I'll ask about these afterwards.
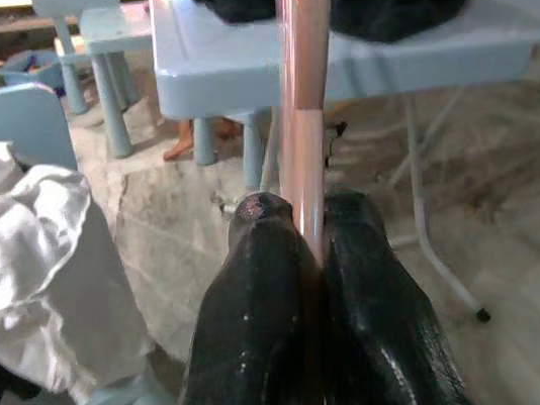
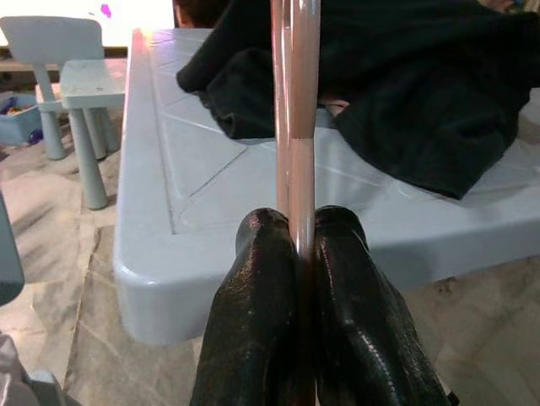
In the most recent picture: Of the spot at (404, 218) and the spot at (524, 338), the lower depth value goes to the spot at (404, 218).
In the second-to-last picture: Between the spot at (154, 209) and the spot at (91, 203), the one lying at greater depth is the spot at (154, 209).
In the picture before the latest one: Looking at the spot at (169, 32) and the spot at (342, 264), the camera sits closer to the spot at (342, 264).
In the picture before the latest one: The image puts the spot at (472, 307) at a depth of 952 millimeters.
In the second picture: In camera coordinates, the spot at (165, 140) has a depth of 242 millimeters.
